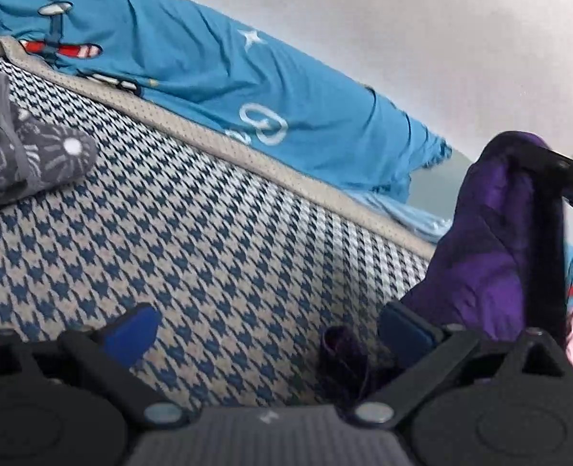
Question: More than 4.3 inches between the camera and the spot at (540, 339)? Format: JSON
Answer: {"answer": false}

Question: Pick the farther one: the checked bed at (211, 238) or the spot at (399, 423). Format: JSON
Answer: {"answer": "checked bed at (211, 238)"}

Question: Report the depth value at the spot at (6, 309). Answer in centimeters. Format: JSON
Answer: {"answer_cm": 18.5}

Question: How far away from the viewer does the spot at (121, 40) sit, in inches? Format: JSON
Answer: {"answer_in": 17.3}

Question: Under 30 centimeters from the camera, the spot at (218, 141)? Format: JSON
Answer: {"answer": false}

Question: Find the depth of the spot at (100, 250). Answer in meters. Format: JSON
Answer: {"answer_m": 0.273}

